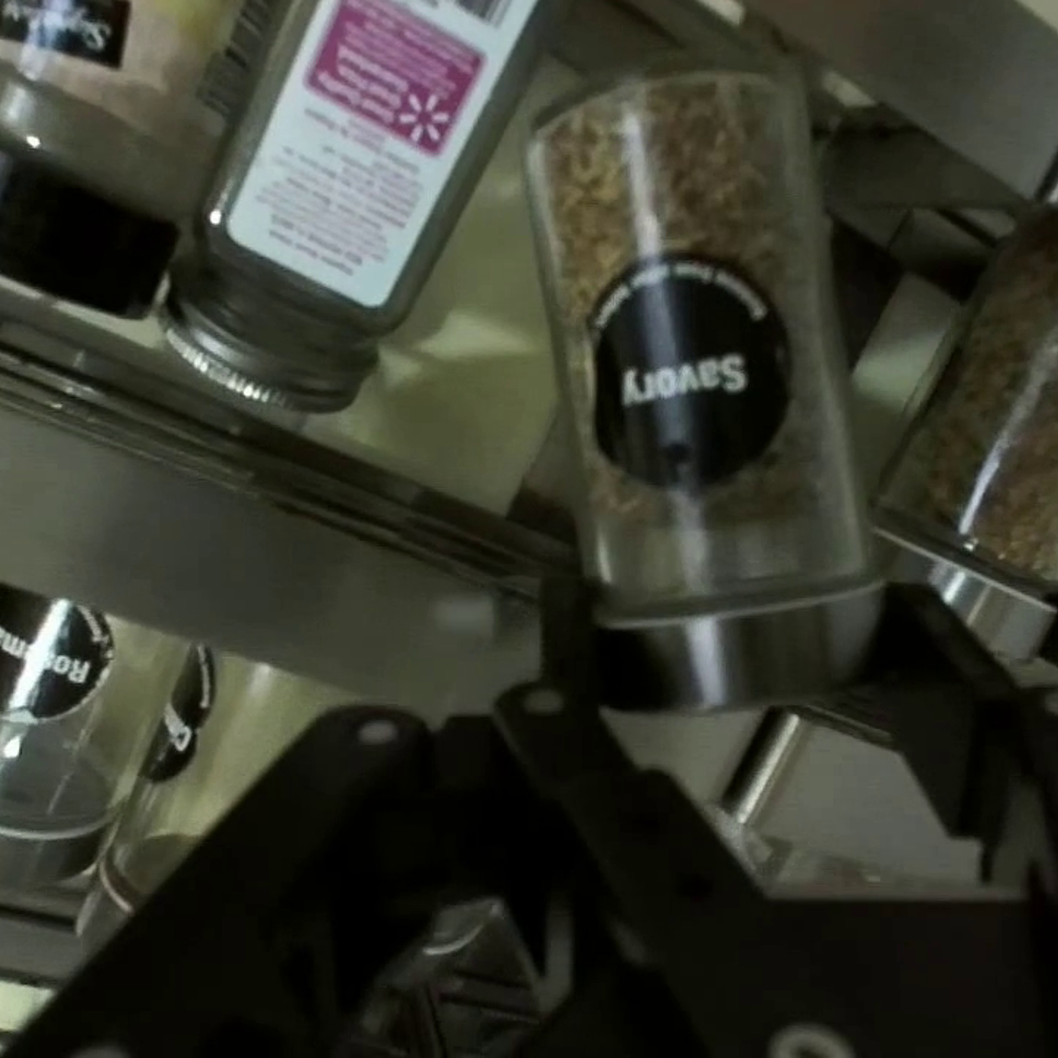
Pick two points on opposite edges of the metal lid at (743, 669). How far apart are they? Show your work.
Real span ≈ 1.3 cm
Edges: (737, 609), (748, 706)
Span in the image = √((748 - 737)² + (706 - 609)²) = 98 px
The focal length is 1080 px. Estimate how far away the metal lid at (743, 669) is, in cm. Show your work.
Depth = focal length × real span / span in the image = 1080 × 1.3 / 98 = 14.3 cm
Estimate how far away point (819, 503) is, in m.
0.15
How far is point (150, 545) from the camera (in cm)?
15.9
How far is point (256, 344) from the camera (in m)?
0.20
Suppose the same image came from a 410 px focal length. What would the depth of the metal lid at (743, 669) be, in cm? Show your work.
Depth = focal length × real span / span in the image = 410 × 1.3 / 98 = 5.4 cm
